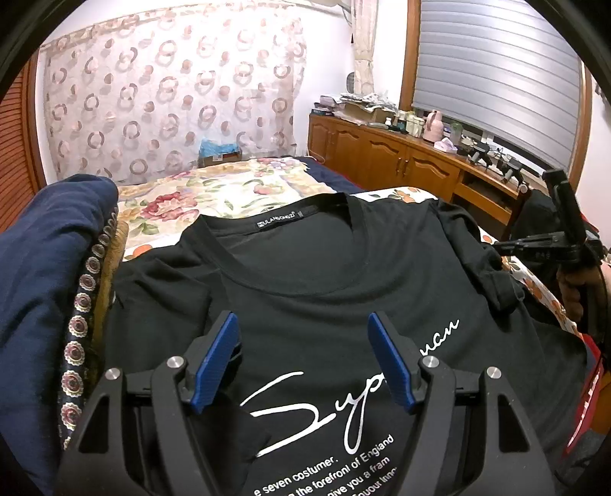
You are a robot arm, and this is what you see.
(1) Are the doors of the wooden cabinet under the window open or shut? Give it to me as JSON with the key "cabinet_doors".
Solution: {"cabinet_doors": "shut"}
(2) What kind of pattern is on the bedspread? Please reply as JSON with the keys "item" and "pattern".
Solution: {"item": "bedspread", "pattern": "floral"}
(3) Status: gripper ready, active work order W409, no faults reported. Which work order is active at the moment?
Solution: Work order W409
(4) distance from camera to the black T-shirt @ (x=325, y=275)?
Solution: 218 millimetres
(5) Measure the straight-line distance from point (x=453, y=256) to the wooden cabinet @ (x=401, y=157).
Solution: 1306 millimetres
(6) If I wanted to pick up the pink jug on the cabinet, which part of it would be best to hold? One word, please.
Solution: Handle
